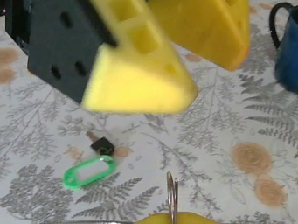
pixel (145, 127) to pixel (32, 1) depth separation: 250mm
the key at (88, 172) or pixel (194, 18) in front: pixel (194, 18)
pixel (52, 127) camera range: 359mm
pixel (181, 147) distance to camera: 347mm
